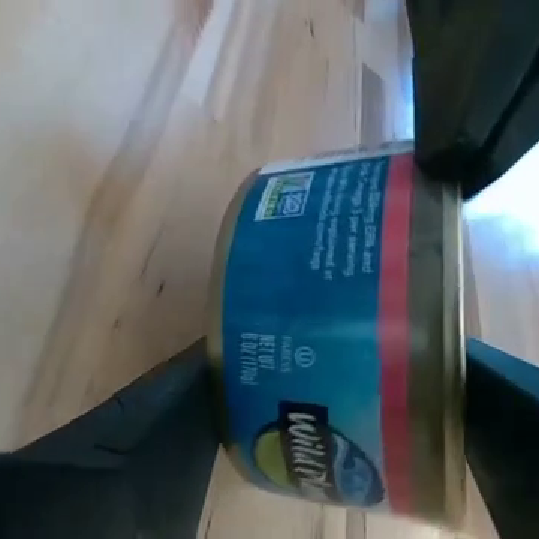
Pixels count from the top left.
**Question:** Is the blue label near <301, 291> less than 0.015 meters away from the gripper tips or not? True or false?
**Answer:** False.

